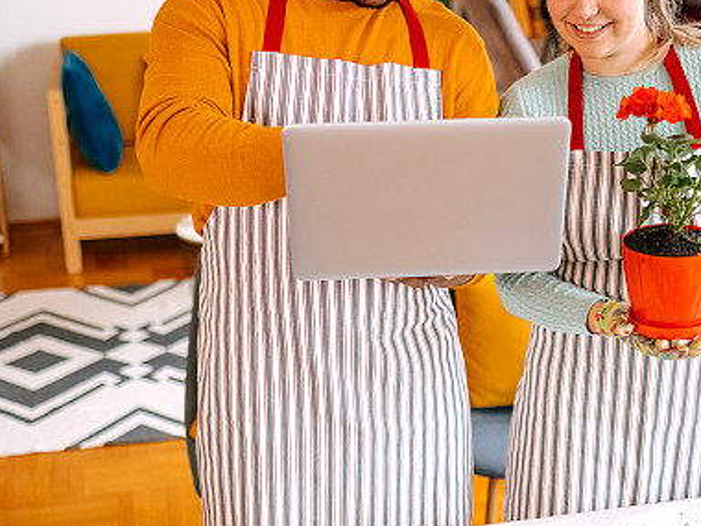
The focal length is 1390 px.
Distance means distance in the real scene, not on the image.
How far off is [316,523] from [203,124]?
23.4 inches

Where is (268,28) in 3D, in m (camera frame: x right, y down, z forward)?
(-0.10, -0.30, 1.79)

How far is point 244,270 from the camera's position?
6.10ft

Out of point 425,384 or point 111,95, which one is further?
point 111,95

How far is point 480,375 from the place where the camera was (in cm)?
276

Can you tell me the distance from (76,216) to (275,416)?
3864 millimetres

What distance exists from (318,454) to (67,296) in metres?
3.57

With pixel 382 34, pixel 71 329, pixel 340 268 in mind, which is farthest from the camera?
pixel 71 329

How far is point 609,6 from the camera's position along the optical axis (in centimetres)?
180

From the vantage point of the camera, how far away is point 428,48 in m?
1.82

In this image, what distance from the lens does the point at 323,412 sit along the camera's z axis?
1.86 m

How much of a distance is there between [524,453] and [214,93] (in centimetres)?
68

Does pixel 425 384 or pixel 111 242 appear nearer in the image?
pixel 425 384

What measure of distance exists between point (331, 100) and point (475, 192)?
0.42 metres

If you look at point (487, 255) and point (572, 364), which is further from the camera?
point (572, 364)

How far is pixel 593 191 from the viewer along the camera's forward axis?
1.84m

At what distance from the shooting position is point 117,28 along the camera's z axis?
610cm

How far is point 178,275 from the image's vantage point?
17.9 ft

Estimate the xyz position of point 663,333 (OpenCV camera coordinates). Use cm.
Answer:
(36, 8, 156)

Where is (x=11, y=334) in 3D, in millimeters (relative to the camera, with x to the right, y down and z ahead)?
(-1171, 252, 4910)

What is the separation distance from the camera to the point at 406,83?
180cm

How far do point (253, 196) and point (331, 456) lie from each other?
0.45 metres

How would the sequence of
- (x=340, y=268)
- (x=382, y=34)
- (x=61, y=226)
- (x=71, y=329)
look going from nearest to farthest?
(x=340, y=268) < (x=382, y=34) < (x=71, y=329) < (x=61, y=226)
